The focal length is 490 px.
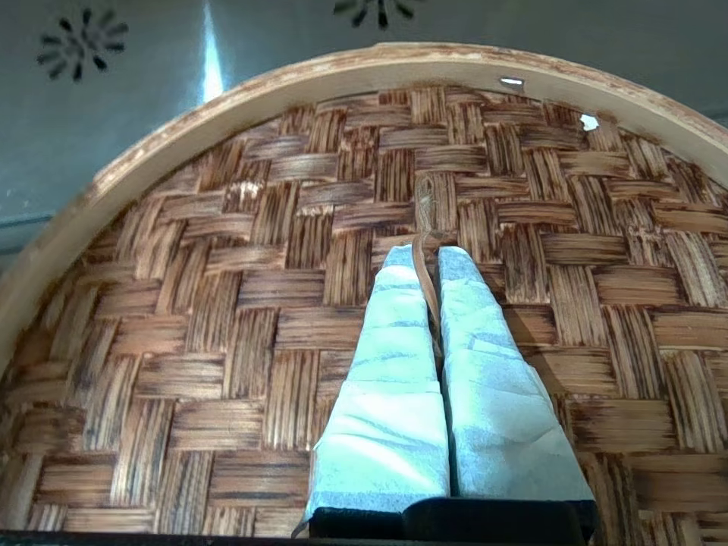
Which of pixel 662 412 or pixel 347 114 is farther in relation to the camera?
pixel 347 114

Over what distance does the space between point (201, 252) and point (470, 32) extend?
293 millimetres

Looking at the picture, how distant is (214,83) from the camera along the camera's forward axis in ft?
1.201

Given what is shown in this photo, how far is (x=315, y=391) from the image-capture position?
0.143m

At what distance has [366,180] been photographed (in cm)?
17.9

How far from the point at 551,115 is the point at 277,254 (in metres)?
0.117

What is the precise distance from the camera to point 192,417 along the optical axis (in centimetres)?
14.4

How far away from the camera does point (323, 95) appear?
0.202m

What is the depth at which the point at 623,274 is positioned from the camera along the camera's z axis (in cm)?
15.2

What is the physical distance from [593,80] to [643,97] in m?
0.019

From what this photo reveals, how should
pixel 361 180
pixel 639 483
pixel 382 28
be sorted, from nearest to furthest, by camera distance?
1. pixel 639 483
2. pixel 361 180
3. pixel 382 28

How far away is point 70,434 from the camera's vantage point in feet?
0.478

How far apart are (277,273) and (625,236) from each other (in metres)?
0.116

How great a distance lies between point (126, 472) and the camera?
140mm

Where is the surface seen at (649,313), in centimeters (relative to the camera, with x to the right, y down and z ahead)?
(8.7, 1.2, 14.5)

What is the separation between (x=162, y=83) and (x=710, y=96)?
38.2cm

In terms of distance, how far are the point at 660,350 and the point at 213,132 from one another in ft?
0.574

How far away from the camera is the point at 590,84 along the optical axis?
180 millimetres

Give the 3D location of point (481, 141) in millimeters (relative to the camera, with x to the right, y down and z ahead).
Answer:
(44, -50, 183)

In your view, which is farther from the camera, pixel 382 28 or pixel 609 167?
pixel 382 28

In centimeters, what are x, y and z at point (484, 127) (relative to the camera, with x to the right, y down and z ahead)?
(4.7, -5.6, 18.7)

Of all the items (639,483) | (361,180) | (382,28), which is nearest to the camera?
(639,483)

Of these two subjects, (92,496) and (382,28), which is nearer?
(92,496)
